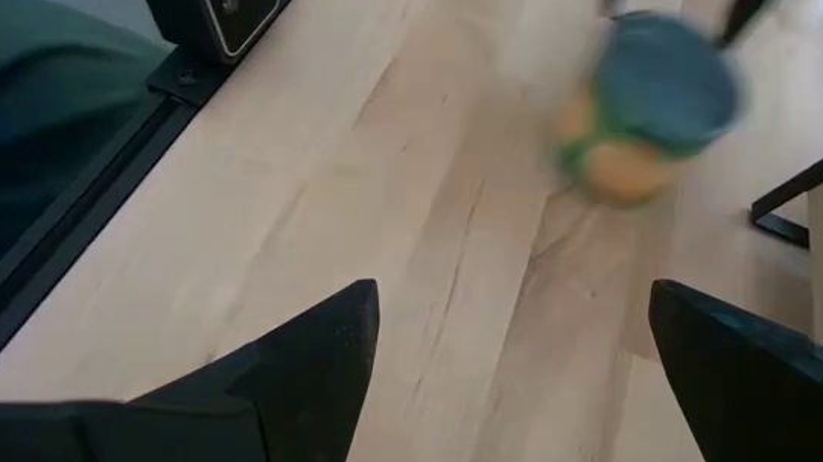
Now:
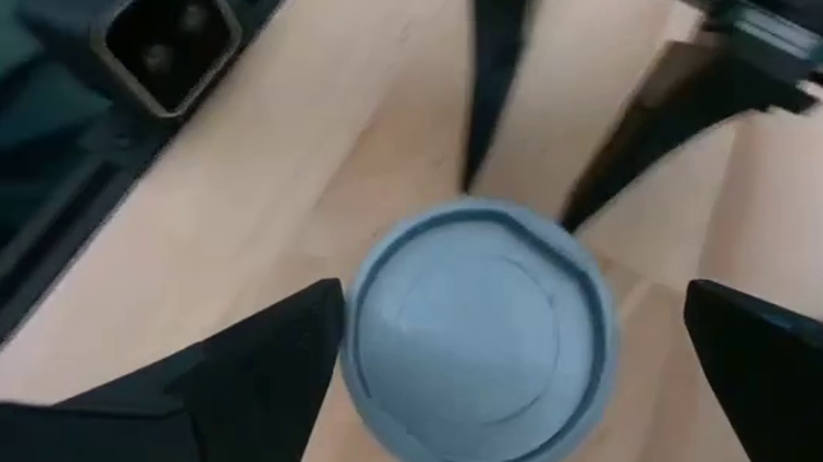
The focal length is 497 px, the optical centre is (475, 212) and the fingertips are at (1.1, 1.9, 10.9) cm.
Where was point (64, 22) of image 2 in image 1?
out of view
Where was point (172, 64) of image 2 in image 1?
[237, 10]
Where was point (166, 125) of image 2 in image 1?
[224, 67]
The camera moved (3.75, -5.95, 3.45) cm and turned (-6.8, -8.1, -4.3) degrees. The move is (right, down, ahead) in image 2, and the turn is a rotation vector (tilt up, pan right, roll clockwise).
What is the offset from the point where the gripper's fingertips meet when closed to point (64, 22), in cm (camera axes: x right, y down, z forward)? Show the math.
Same point in image 1: out of view, so can't triangulate
Estimated depth ≈ 12.9 cm
Right of the camera = (x − centre x) × depth ÷ focal length = (64 − 475) × 12.9 ÷ 497 = -10.7 cm
Down from the camera = (y − centre y) × depth ÷ focal length = (22 − 212) × 12.9 ÷ 497 = -4.9 cm
From the fingertips = (right, down, depth) − fingertips = (-10.7, -4.9, 12.9) − (1.1, 1.9, 10.9) = (-11.8, -6.8, 2.0) cm
Between the fingers? no
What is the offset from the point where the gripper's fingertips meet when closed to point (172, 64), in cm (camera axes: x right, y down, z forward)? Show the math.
Same point in image 1: (237, 10)
Lens distortion: small
With the camera's turn undone = (237, 10) rotated by (6.8, 8.1, 4.3) degrees = (325, -64)
Disparity in x = 325 − 172 = 153 px
Pixels from centre = 325 − 475 = -150 px
Depth = (focal length × move right − pixels from centre × move ahead) ÷ disparity = (497 × 3.75 − (-150) × 3.45) ÷ 153 = (1863.75 − (-517.5)) ÷ 153 = 2381.25 ÷ 153 = 15.6 cm
Right of the camera = (x − centre x) × depth ÷ focal length = (172 − 475) × 15.6 ÷ 497 = -9.5 cm
Down from the camera = (y − centre y) × depth ÷ focal length = (64 − 212) × 15.6 ÷ 497 = -4.6 cm
From the fingertips = (right, down, depth) − fingertips = (-9.5, -4.6, 15.6) − (1.1, 1.9, 10.9) = (-10.6, -6.5, 4.7) cm
Between the fingers? no
